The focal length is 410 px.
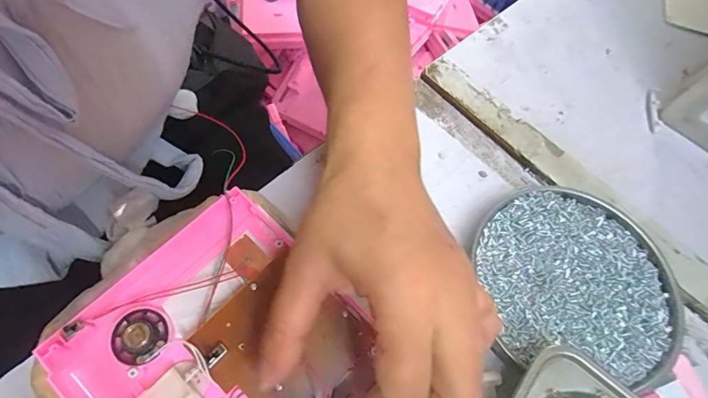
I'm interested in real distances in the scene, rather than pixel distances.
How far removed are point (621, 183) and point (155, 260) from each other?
0.341 meters

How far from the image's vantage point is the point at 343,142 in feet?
0.694

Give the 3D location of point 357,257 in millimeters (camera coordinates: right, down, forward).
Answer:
(1, 24, 172)

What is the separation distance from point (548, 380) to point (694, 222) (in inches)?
7.82

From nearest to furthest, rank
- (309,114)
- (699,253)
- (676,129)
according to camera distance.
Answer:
(699,253) → (676,129) → (309,114)

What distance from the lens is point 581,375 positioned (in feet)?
0.760

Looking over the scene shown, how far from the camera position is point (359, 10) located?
0.256 m

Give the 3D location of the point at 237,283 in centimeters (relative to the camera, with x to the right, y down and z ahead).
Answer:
(-6.9, 5.0, 24.1)

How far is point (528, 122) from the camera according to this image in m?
0.350

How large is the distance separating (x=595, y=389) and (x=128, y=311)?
0.848 feet

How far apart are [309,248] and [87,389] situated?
137 mm

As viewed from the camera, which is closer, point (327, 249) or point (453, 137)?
point (327, 249)

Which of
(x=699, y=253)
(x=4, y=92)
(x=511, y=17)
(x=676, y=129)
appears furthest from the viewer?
(x=511, y=17)

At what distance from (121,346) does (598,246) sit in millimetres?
305

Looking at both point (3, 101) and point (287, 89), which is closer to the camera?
point (3, 101)

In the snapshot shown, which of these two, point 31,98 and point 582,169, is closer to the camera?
point 31,98

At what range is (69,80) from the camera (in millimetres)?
193

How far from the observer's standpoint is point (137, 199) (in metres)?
0.245

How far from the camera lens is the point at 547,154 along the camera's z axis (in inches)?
13.28

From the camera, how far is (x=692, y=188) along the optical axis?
34.4cm

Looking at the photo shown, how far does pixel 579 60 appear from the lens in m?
0.385

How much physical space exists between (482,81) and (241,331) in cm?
28.2

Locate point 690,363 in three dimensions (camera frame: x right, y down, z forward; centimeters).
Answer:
(22.4, 11.0, 28.3)
